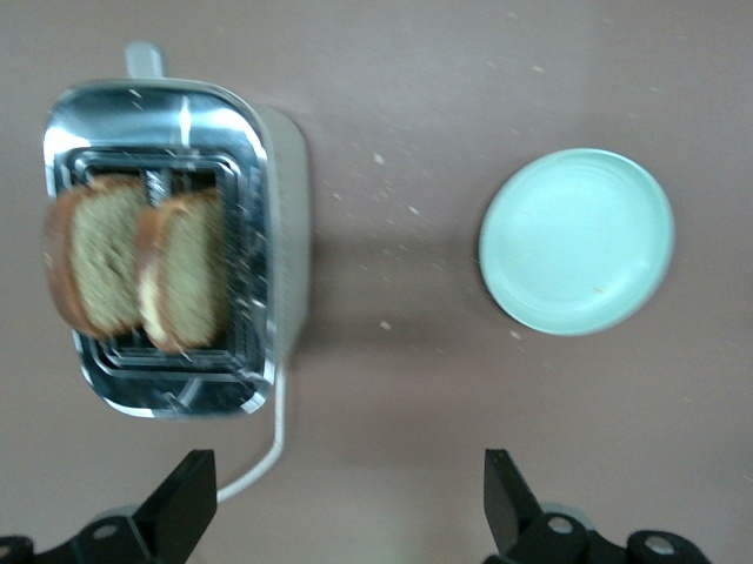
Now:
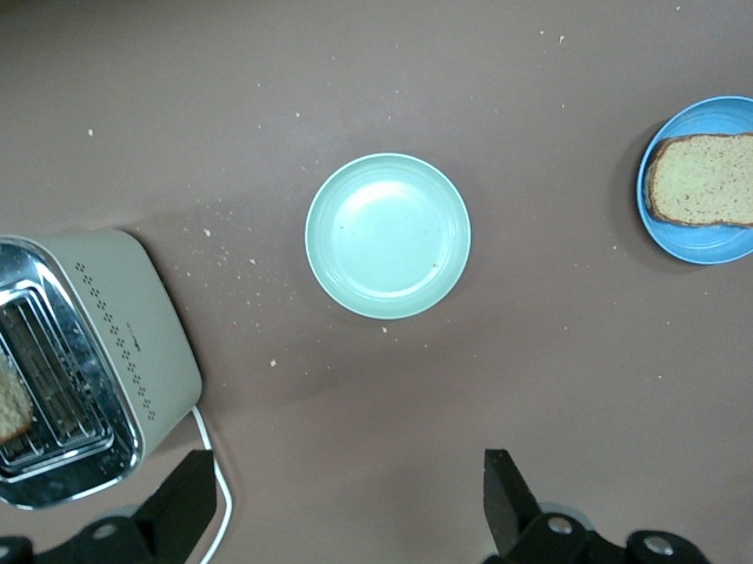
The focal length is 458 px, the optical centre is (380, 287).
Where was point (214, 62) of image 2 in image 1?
out of view
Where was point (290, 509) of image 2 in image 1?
[332, 471]
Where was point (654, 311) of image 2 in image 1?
out of view
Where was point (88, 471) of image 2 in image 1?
[204, 393]
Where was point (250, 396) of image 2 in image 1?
[344, 348]
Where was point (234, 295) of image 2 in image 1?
[376, 238]
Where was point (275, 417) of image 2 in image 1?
[361, 379]
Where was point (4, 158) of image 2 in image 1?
out of view
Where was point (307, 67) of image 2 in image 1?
[574, 18]
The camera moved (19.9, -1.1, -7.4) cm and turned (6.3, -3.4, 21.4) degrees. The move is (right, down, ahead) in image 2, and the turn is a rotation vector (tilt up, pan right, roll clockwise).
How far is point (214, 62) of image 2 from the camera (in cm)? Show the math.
In image 1: out of view, so can't triangulate
Depth ≈ 52.6 cm
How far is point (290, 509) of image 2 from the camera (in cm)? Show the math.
In image 1: (332, 471)
Lens distortion: small
Corrected for the turn = (332, 471) rotated by (-6.3, 3.4, -21.4) degrees = (441, 531)
Disparity in x = 441 - 290 = 151 px
Pixels from centre = 441 - 380 = 61 px
Depth = (focal length * move right - pixels from centre * move ahead) / disparity = (458 * 19.9 - 61 * (-7.4)) / 151 = (9114.2 - (-451.4)) / 151 = 9565.6 / 151 = 63.3 cm
